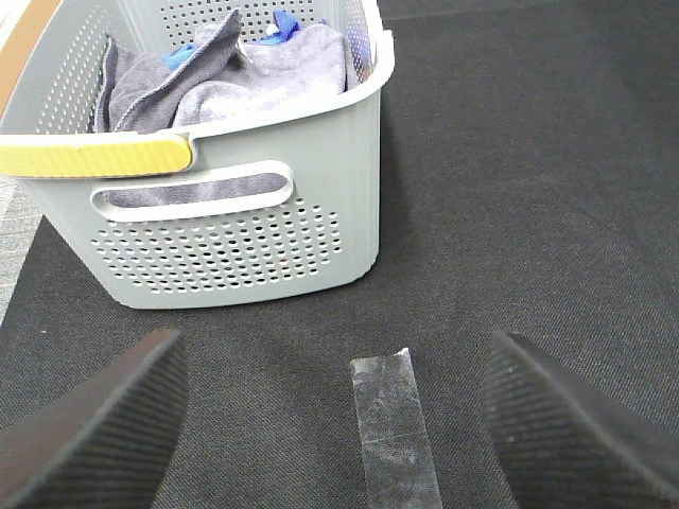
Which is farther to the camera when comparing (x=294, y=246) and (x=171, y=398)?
(x=294, y=246)

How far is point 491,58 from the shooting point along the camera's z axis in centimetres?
63.5

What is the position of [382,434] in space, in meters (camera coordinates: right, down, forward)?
(0.031, 0.139, 0.360)

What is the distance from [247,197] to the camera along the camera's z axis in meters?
0.333

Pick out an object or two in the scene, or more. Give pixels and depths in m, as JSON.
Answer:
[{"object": "towel", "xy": [254, 95], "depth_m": 0.456}, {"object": "grey basket", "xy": [234, 243], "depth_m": 0.367}]

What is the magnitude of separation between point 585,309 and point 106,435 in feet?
1.304

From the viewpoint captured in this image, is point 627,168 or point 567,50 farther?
point 567,50

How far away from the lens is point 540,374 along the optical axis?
0.316ft

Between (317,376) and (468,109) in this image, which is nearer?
(317,376)

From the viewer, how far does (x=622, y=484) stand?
0.070 m

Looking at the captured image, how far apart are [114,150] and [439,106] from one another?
39.4 centimetres

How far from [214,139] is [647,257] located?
360 millimetres

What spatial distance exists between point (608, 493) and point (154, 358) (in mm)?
78

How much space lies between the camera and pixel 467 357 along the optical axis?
39.0cm

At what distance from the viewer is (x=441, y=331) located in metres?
0.405

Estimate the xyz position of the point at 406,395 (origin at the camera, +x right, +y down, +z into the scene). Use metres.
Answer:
(0.050, 0.117, 0.376)

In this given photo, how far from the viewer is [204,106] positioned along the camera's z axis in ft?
1.428

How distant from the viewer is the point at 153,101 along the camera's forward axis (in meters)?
0.421
